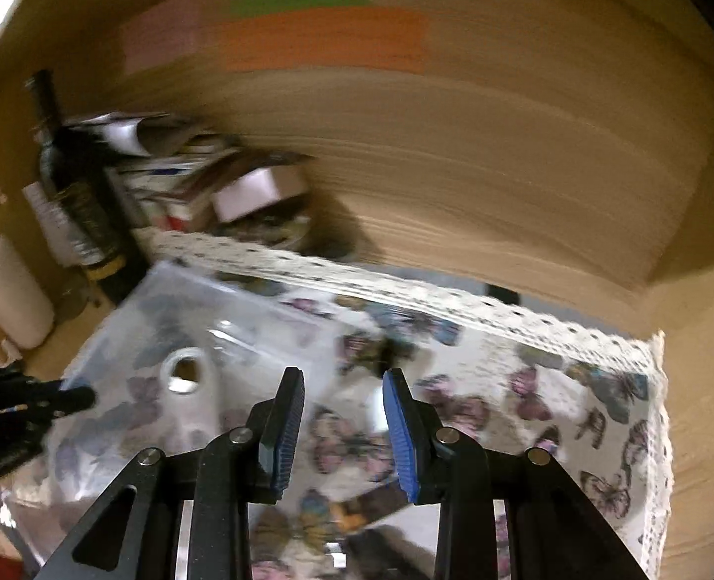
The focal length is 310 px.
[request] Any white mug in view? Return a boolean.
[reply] false
